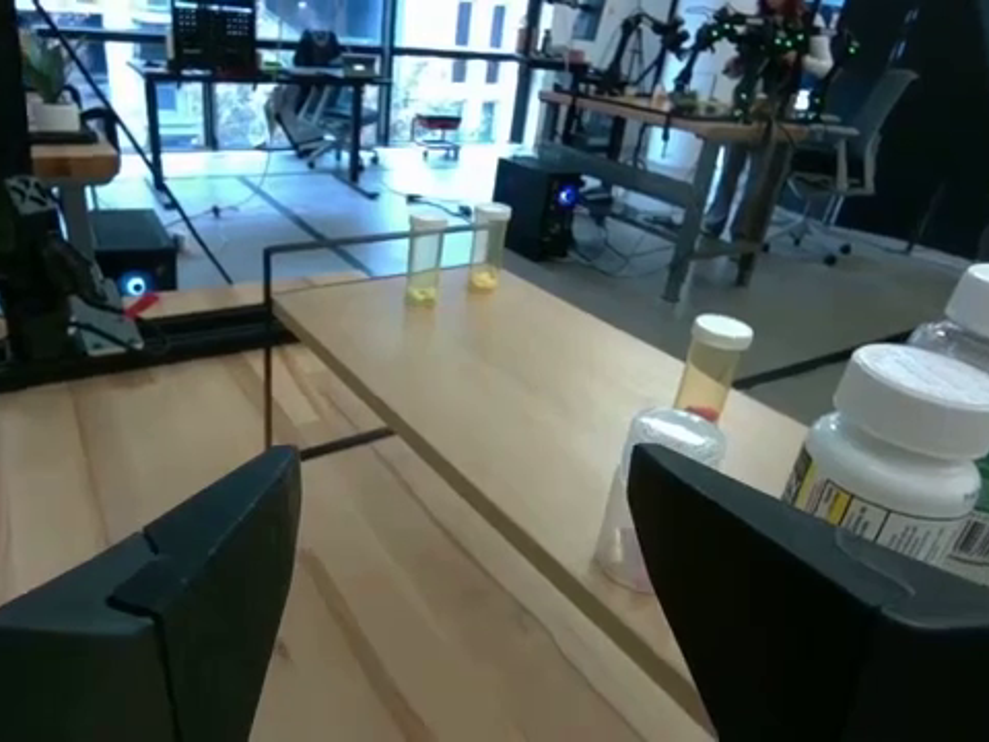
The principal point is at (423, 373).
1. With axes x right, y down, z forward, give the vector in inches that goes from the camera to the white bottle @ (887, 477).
(5.5, 1.3, 7.8)
